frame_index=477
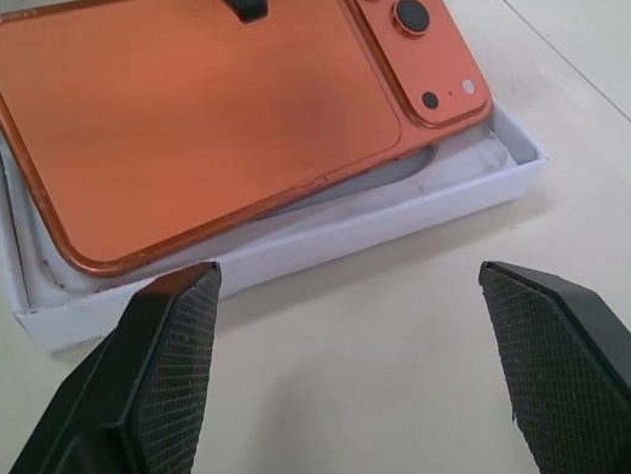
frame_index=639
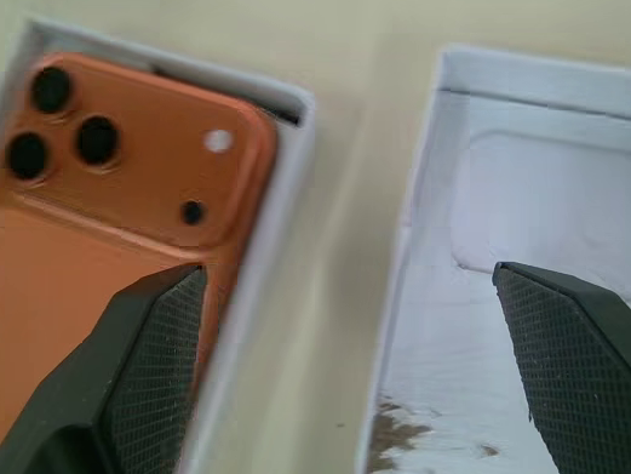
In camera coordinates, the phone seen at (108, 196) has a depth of 13.5 cm.
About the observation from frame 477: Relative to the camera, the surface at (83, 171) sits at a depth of 13.1 cm.
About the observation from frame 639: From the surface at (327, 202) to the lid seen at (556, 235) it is 6.8 cm.
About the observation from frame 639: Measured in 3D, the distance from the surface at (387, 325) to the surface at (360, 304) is 1.1 cm.
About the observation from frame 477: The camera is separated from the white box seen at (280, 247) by 14.7 cm.
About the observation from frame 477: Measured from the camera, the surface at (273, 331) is 14.2 cm away.
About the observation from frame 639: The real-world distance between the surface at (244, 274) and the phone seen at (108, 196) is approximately 4.5 cm.
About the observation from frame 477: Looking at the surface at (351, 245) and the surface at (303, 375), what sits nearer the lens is the surface at (303, 375).
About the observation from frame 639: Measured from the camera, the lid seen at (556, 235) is 14.0 cm away.
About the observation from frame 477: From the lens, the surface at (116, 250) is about 12.9 cm away.
